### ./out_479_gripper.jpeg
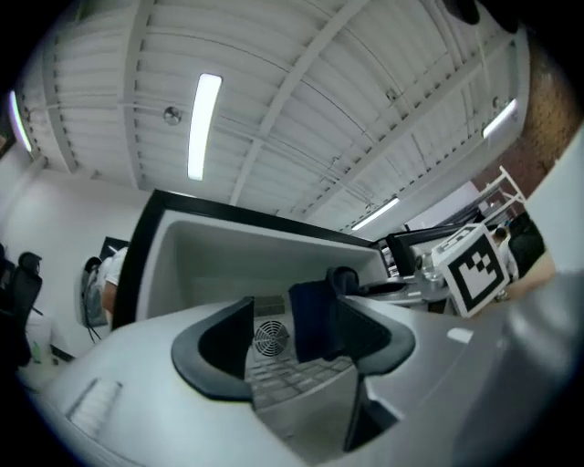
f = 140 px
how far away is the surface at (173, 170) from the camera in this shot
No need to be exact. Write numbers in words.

One hundred sixty-one centimetres.

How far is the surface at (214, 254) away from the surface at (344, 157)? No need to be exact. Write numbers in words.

Two hundred twenty-five centimetres.

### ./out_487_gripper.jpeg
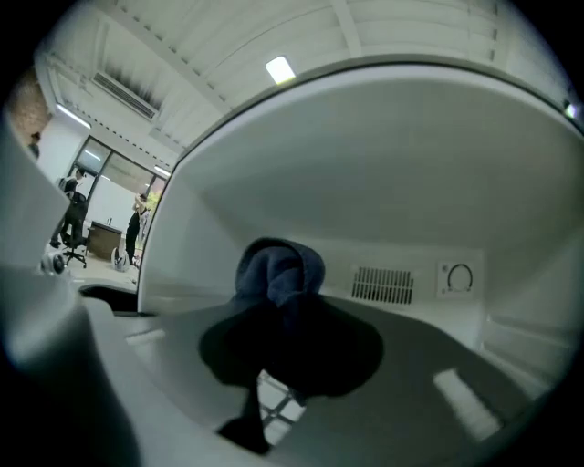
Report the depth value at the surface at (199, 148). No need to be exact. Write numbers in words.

Seven centimetres.

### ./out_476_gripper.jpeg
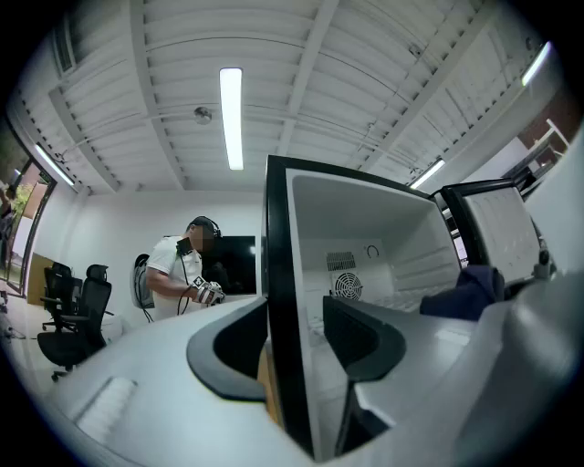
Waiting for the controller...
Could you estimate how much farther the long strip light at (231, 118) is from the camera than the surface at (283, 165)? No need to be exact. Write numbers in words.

Eighty-nine centimetres.

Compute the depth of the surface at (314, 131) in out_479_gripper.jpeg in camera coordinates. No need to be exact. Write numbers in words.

One hundred fifty-two centimetres.

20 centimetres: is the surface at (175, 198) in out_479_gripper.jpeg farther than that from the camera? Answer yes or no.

No.

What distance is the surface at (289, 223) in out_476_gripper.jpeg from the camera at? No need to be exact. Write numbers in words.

Thirteen centimetres.

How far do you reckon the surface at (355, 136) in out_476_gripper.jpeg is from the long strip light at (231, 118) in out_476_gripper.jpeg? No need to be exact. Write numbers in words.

One hundred sixty-two centimetres.

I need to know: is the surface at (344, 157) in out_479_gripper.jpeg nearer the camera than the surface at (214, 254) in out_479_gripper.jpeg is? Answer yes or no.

No.

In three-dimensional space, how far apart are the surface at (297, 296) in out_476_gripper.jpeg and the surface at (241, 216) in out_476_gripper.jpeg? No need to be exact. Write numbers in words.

Two hundred thirty-five centimetres.

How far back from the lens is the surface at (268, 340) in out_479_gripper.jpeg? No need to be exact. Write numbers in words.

Twenty-five centimetres.

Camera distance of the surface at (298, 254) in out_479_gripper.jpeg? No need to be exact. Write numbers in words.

Twenty-one centimetres.

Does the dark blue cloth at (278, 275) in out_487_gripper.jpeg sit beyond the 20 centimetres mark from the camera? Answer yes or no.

No.

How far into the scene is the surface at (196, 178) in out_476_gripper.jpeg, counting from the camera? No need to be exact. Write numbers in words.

Two hundred fifteen centimetres.

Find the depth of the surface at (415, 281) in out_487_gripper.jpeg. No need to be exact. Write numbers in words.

Fifteen centimetres.

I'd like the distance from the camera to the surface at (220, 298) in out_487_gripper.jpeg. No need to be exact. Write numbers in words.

Fifteen centimetres.

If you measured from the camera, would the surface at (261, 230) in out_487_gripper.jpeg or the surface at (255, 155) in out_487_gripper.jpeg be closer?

The surface at (255, 155) in out_487_gripper.jpeg.

